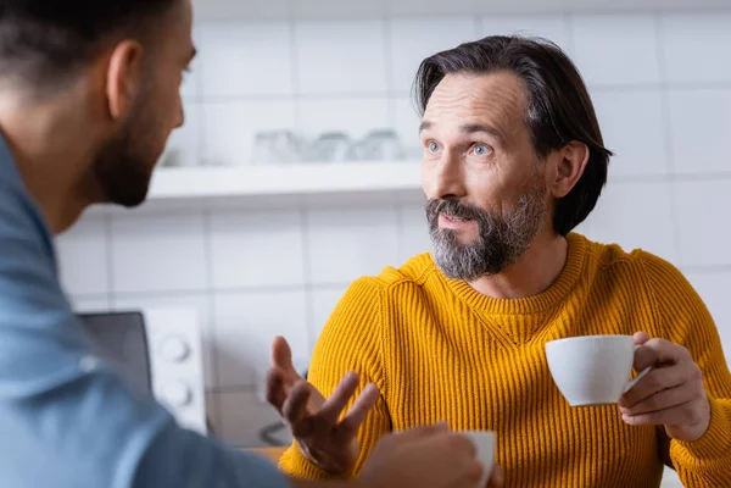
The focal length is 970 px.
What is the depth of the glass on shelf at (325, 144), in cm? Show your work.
Edges: (307, 148), (350, 148)
Real size ≈ 11.5 cm
Size in pixels = 350 - 307 = 43 px
Depth = focal length · real size / size in pixels = 970 · 11.5 / 43 = 259.4 cm
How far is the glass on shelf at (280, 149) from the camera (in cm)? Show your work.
Edges: (252, 147), (301, 147)
Real size ≈ 13.0 cm
Size in pixels = 301 - 252 = 49 px
Depth = focal length · real size / size in pixels = 970 · 13.0 / 49 = 257.3 cm
